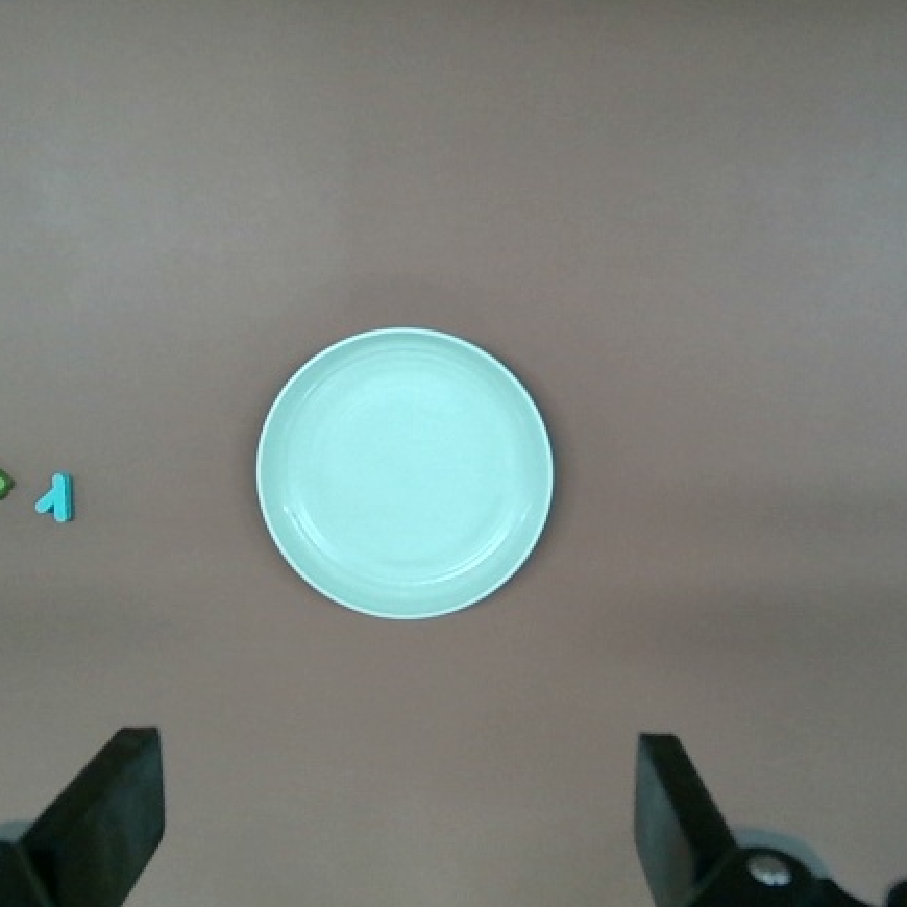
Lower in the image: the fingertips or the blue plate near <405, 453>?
the fingertips

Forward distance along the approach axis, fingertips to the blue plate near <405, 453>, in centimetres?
39.7 centimetres

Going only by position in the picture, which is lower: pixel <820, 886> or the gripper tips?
pixel <820, 886>

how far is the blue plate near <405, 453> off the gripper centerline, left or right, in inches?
0.9 inches left

